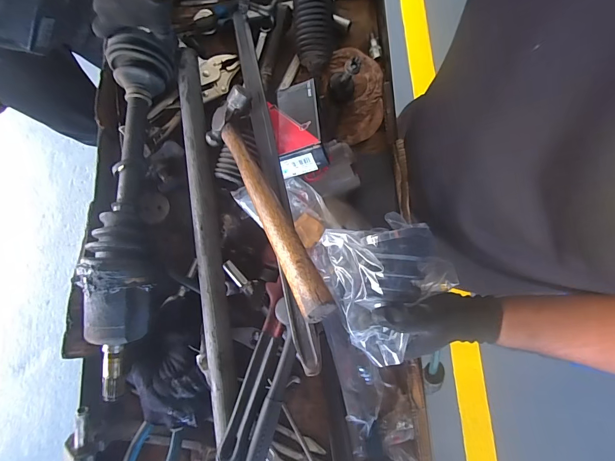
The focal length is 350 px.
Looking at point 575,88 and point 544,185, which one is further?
point 544,185

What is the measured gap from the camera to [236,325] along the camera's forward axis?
500 mm

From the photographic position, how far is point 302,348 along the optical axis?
0.34 m

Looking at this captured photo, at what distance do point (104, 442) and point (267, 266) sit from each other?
1.003 feet

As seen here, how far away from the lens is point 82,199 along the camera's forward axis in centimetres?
144.1

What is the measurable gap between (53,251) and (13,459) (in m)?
0.81

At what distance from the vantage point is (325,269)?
0.48 meters

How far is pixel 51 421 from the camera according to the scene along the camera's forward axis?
1.32 m

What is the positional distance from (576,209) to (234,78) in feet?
1.70

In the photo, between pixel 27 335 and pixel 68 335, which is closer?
pixel 68 335

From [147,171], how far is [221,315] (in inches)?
9.87

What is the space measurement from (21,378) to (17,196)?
74.3 cm

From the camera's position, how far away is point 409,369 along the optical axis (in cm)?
46.6

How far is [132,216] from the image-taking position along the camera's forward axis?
0.47 m

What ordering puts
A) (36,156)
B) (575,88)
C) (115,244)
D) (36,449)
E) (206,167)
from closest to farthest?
(575,88), (115,244), (206,167), (36,449), (36,156)

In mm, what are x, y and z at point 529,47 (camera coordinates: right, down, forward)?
(135, -111, 211)

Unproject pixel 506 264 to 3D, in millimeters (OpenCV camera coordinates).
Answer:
(211, 36, 370)

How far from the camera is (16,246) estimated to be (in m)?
1.42

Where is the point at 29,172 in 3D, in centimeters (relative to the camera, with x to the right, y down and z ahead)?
(-120.0, -25.1, 150.3)

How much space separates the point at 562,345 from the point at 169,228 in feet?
1.72

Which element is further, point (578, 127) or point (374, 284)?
point (374, 284)

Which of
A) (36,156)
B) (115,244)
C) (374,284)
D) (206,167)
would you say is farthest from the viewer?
(36,156)

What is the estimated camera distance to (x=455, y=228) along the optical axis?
1.254ft
